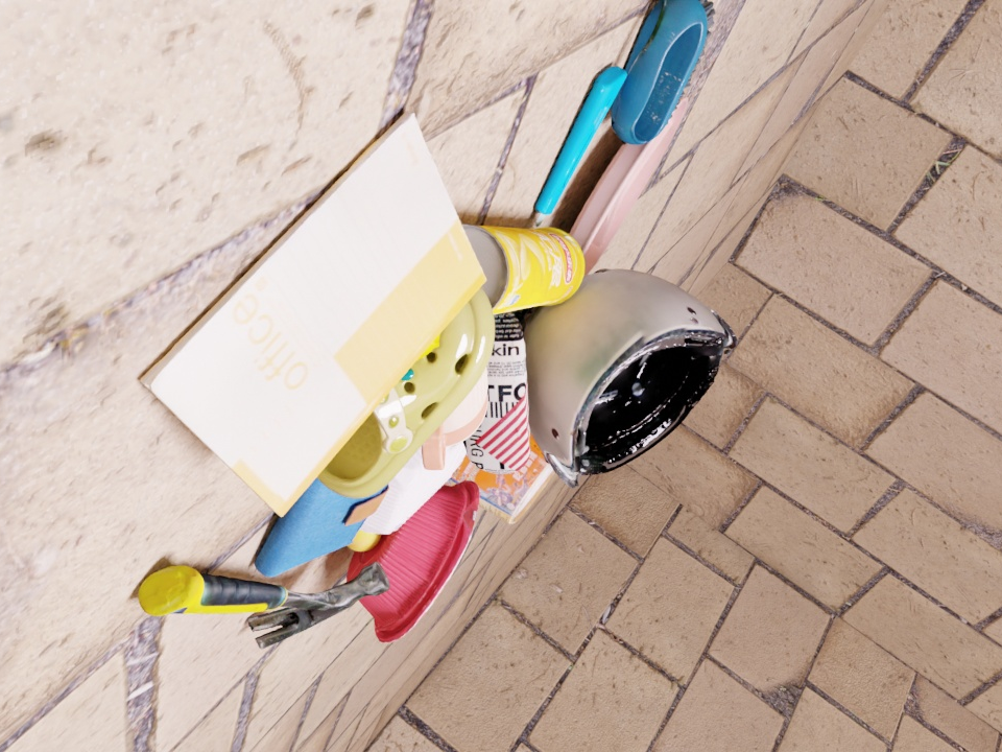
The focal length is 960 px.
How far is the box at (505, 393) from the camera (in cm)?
87.9
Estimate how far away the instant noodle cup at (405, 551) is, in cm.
100.4
